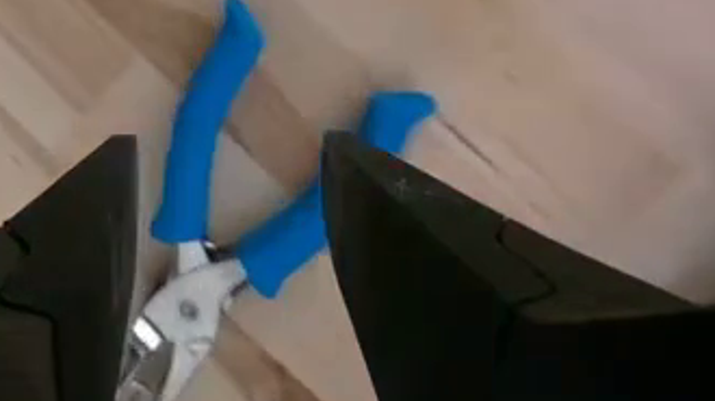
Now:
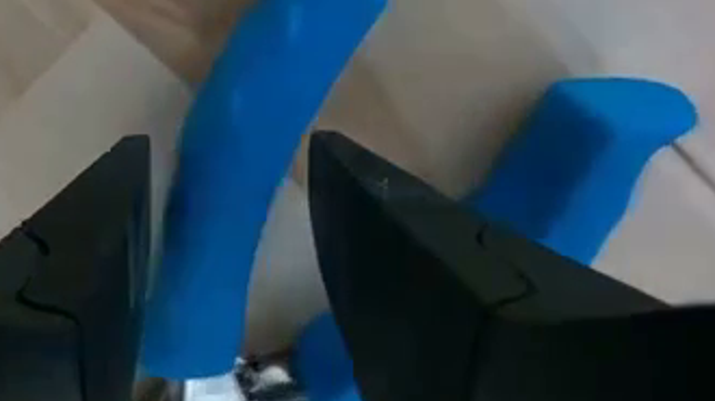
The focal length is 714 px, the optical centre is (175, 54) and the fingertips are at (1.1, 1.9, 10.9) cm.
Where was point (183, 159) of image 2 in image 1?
[175, 129]
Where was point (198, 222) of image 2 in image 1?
[180, 168]
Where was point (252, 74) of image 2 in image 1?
[205, 88]
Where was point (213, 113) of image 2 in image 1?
[188, 108]
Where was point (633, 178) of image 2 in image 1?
[405, 133]
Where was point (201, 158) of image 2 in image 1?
[178, 123]
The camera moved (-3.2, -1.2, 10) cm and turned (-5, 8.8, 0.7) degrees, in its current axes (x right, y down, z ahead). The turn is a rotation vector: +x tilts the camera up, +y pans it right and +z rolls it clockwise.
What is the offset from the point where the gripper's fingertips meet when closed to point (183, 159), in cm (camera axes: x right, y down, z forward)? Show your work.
In image 1: (175, 129)
Lens distortion: small
Corrected for the turn = (175, 129) rotated by (5, -8.8, -0.7) degrees = (65, 67)
Shift in x = 65 - 183 = -118 px
Pixels from centre = 65 - 175 = -110 px
Depth = (focal length * move right - pixels from centre * move ahead) / shift = (714 * (-3.2) - (-110) * 10) / (-118) = (-2284.8 - (-1100)) / (-118) = -1184.8 / (-118) = 10.0 cm
Right of the camera = (x - centre x) * depth / focal length = (183 - 175) * 10.0 / 714 = 0.1 cm
Down from the camera = (y - centre y) * depth / focal length = (159 - 54) * 10.0 / 714 = 1.5 cm
Offset = (right, down, depth) - fingertips = (0.1, 1.5, 10.0) - (1.1, 1.9, 10.9) = (-1.0, -0.4, -0.9) cm
Between the fingers? yes
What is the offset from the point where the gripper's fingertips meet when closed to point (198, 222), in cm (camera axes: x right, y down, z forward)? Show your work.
In image 1: (180, 168)
Lens distortion: small
Corrected for the turn = (180, 168) rotated by (5, -8.8, -0.7) degrees = (71, 106)
Shift in x = 71 - 198 = -127 px
Pixels from centre = 71 - 175 = -104 px
Depth = (focal length * move right - pixels from centre * move ahead) / shift = (714 * (-3.2) - (-104) * 10) / (-127) = (-2284.8 - (-1040)) / (-127) = -1244.8 / (-127) = 9.8 cm
Right of the camera = (x - centre x) * depth / focal length = (198 - 175) * 9.8 / 714 = 0.3 cm
Down from the camera = (y - centre y) * depth / focal length = (222 - 54) * 9.8 / 714 = 2.3 cm
Offset = (right, down, depth) - fingertips = (0.3, 2.3, 9.8) - (1.1, 1.9, 10.9) = (-0.8, 0.4, -1.1) cm
Between the fingers? yes
